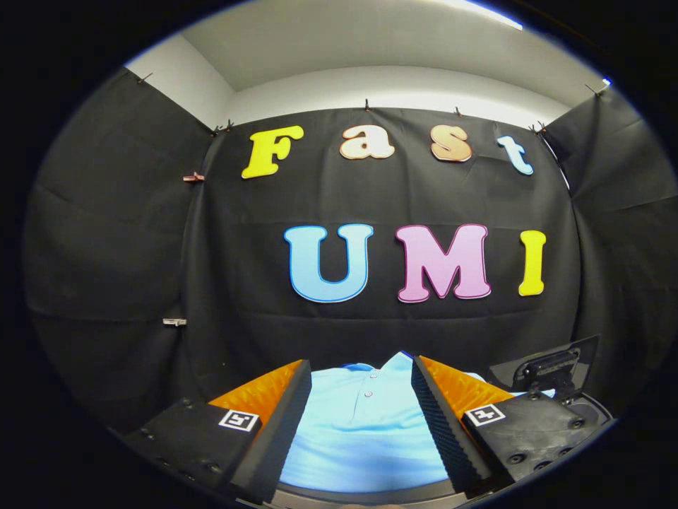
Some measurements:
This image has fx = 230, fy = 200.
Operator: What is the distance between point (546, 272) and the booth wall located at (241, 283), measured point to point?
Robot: about 132 centimeters
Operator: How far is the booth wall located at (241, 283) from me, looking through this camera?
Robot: about 87 centimeters
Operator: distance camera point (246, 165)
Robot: about 98 centimeters
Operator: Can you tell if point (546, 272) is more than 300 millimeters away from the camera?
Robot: yep
